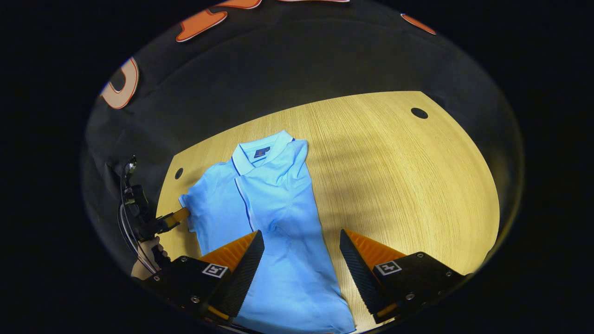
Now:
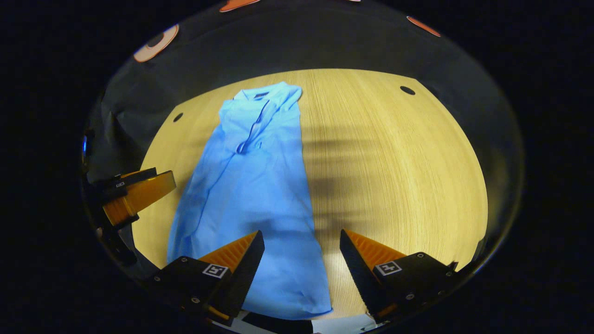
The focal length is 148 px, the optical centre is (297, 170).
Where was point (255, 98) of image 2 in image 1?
[257, 156]
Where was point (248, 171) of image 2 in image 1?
[272, 256]
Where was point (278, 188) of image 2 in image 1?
[306, 271]
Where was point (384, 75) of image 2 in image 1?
[390, 96]
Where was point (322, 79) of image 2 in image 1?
[326, 118]
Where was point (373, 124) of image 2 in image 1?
[394, 182]
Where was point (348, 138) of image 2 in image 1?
[370, 209]
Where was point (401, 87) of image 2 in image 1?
[411, 110]
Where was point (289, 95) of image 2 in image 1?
[295, 154]
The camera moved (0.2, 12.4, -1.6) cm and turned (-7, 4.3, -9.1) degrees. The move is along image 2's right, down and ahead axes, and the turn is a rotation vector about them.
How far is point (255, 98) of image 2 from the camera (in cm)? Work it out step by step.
In image 1: (257, 156)
Lens distortion: too large to triangulate
Depth by eye ≈ 34.3 cm
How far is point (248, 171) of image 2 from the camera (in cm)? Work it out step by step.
In image 1: (272, 256)
Lens distortion: too large to triangulate
Depth by eye ≈ 23.5 cm
